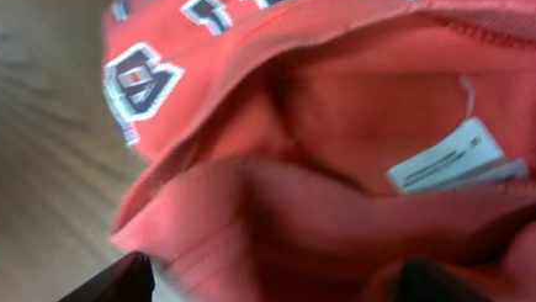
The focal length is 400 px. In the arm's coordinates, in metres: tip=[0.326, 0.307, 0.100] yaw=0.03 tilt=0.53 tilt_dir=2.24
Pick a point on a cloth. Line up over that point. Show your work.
Cloth: pixel (301, 31)
Going straight down, the gripper lands at: (316, 231)
Offset right in the image ~ -0.001 m
Offset up in the image ~ 0.064 m
Image right, in the arm's axes = (cos(yaw), sin(yaw)) = (cos(0.03), sin(0.03)) = (1.000, 0.030)
Image up, in the arm's axes = (-sin(yaw), cos(yaw)) = (-0.030, 1.000)
Move = offset right * image right + offset up * image up = -0.001 * (1.000, 0.030) + 0.064 * (-0.030, 1.000) = (-0.003, 0.064) m
New position = tip + move = (0.326, 0.307) + (-0.003, 0.064) = (0.323, 0.371) m
Length of the move = sqrt((-0.003)**2 + 0.064**2) = 0.064 m
Lined up before moving (within 0.02 m)? 0.064 >= 0.02, so no
